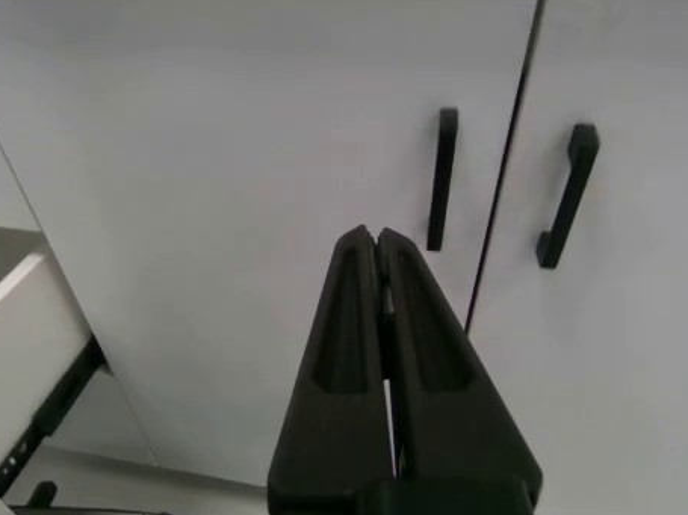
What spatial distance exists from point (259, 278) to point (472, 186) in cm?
18.8

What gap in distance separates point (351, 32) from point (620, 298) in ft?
0.83

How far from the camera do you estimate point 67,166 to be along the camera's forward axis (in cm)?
37.4

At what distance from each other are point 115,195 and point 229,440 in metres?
0.35

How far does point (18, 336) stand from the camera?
452mm

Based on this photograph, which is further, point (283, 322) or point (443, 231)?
point (283, 322)

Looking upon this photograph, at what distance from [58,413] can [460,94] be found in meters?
0.49

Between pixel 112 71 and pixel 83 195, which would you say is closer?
pixel 112 71

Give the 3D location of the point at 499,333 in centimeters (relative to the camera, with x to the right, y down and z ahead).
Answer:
(12.2, 5.9, 39.0)

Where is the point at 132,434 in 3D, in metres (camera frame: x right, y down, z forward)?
(-0.277, 0.232, 0.648)

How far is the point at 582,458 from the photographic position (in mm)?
476

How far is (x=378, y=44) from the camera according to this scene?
269mm

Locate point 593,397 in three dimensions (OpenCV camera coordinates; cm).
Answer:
(21.0, 11.9, 41.8)

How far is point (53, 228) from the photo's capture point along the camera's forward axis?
423mm

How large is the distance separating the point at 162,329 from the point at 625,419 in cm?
42.9

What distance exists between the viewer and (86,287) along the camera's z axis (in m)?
0.46

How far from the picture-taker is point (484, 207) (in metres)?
0.32

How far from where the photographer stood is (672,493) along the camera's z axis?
0.48m

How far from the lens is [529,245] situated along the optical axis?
0.33 meters

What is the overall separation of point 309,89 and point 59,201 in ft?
0.79

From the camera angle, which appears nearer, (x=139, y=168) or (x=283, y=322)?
(x=139, y=168)
